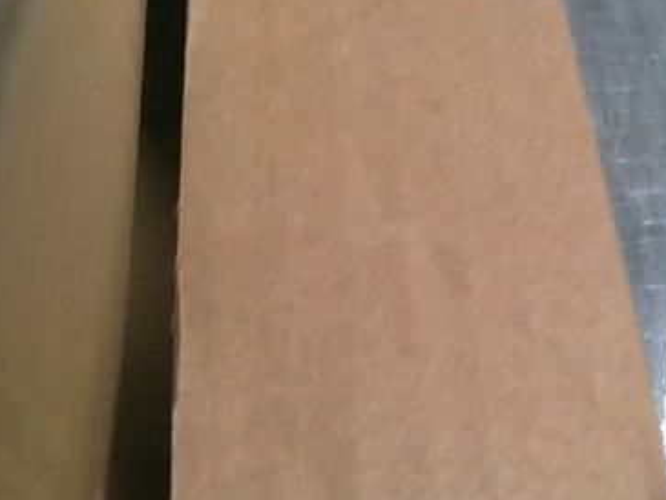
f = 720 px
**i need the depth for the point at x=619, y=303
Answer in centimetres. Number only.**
7.7

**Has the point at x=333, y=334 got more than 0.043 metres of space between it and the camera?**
Yes

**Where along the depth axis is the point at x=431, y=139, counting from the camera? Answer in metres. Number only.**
0.085

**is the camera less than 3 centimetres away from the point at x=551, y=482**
No

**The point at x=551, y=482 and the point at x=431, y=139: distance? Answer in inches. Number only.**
1.6

